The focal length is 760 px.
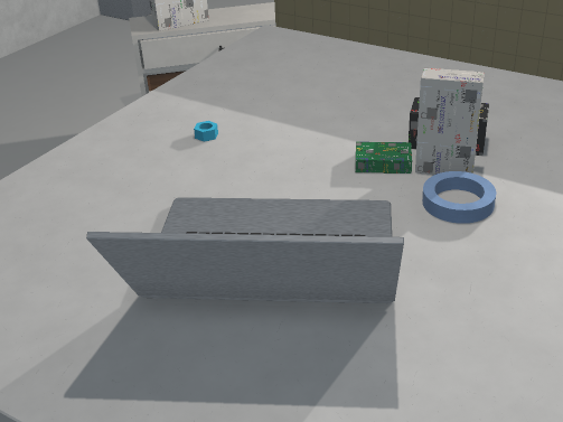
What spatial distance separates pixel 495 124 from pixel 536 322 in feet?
1.751

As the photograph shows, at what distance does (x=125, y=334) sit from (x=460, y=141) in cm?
59.9

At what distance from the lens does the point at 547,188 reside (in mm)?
1193

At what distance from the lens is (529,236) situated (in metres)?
1.090

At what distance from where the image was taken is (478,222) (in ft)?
3.694

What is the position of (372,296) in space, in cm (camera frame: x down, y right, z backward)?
(10.9, 11.6, -96.3)

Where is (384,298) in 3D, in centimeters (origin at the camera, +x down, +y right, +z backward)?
(11.2, 13.3, -96.9)

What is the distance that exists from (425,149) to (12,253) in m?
0.655

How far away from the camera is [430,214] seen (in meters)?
1.149

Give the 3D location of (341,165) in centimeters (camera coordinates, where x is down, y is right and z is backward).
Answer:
(-7.8, 10.3, -128.2)

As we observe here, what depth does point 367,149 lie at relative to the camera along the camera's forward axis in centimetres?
127.1

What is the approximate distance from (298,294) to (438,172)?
0.395 meters

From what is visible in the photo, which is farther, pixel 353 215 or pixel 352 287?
pixel 353 215

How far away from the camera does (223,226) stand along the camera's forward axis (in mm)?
1127

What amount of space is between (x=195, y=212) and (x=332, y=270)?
350 millimetres

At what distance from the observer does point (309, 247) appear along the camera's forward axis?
813 millimetres

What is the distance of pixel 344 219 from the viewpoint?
1.127 metres

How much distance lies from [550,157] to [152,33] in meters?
1.613

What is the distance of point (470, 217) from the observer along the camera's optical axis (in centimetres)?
112.0
